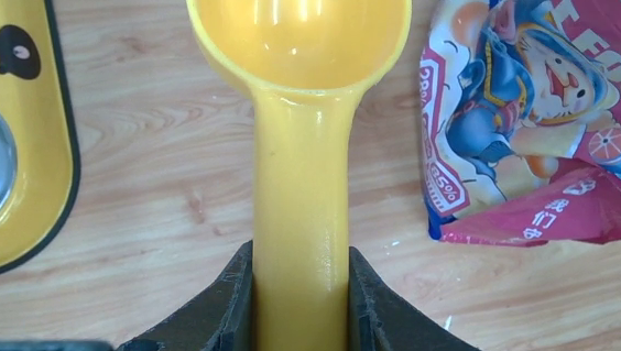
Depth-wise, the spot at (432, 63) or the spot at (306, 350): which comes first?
spot at (306, 350)

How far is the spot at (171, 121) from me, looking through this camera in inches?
19.4

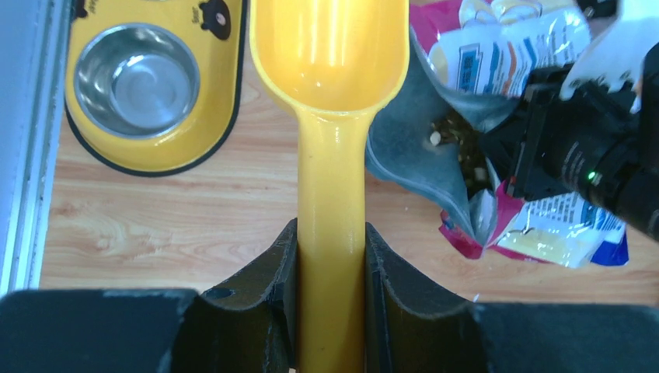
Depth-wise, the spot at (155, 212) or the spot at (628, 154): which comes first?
spot at (628, 154)

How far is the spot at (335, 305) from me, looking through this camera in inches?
4.2

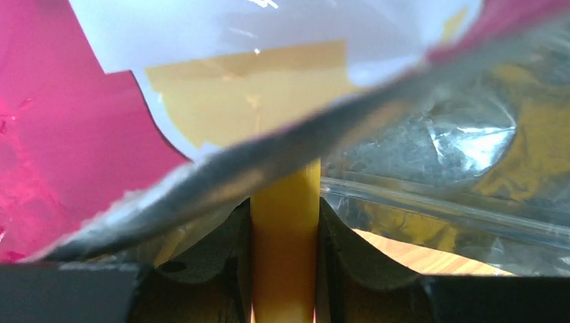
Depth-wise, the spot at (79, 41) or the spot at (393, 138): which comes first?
spot at (79, 41)

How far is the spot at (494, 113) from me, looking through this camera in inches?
7.4

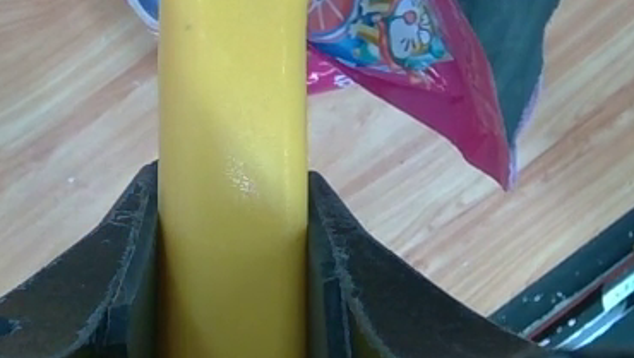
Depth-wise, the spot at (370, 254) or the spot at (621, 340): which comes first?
spot at (370, 254)

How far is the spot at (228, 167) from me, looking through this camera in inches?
4.4

